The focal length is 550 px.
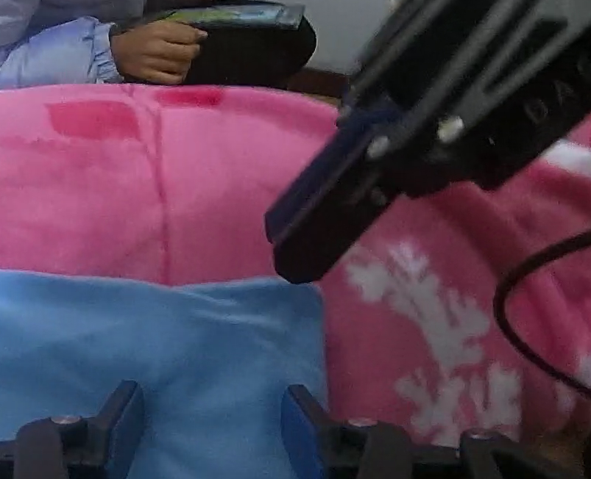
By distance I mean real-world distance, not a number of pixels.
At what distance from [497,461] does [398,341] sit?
11.7cm

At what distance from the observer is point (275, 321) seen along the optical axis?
0.176 meters

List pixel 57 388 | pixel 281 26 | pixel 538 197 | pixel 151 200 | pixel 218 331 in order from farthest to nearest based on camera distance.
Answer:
pixel 281 26 > pixel 538 197 > pixel 151 200 > pixel 218 331 > pixel 57 388

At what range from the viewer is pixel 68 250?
175 millimetres

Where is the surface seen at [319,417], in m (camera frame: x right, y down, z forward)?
(0.006, 0.038, 0.113)

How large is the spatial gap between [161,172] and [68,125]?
51 mm

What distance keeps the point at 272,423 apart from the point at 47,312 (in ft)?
0.240

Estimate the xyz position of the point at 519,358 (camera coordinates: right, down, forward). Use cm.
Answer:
(10.2, 5.1, 23.0)

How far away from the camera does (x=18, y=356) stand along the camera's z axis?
0.447ft

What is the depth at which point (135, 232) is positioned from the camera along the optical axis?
0.189m

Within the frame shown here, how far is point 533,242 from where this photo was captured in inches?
10.76

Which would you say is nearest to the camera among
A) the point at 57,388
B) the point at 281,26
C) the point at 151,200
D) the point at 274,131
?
the point at 57,388

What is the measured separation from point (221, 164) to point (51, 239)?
0.263 feet

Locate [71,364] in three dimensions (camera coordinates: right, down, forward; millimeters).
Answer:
(-61, 35, 141)

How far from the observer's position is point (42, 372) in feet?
0.446

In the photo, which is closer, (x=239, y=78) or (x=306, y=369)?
(x=306, y=369)

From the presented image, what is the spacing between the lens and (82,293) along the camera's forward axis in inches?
6.17

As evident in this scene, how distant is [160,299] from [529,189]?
0.774 feet

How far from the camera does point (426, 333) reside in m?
0.214

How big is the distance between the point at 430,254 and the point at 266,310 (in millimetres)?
96

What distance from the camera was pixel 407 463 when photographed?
87 mm

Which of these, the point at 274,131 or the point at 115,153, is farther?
the point at 274,131

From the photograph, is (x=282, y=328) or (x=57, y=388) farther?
(x=282, y=328)
